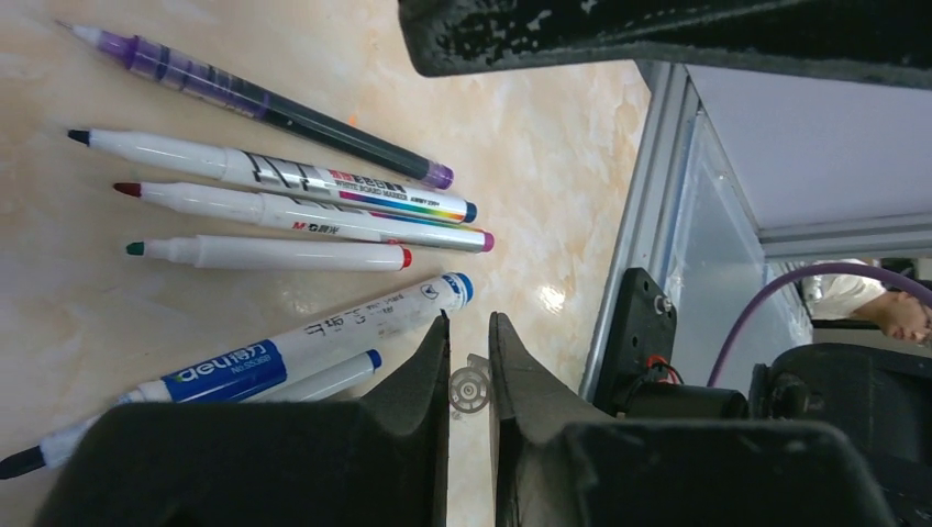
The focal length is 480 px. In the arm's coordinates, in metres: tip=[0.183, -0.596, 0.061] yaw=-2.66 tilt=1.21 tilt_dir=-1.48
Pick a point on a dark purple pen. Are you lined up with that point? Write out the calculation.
Dark purple pen: at (150, 59)
Spot straight below the gripper: (395, 328)
Offset right in the image: about -0.087 m
Offset up in the image: about 0.066 m
Image right, in the arm's axes = (cos(yaw), sin(yaw)) = (cos(-2.66), sin(-2.66)) = (-0.886, -0.463)
Image up, in the arm's axes = (-sin(yaw), cos(yaw)) = (0.463, -0.886)
Move = offset right * image right + offset up * image up = -0.087 * (-0.886, -0.463) + 0.066 * (0.463, -0.886) = (0.108, -0.018) m
New position = tip + move = (0.183, -0.596) + (0.108, -0.018) = (0.291, -0.614) m
Distance to move = sqrt(0.108^2 + (-0.018)^2) = 0.109 m
Lined up (within 0.02 m)? 0.109 >= 0.02, so no
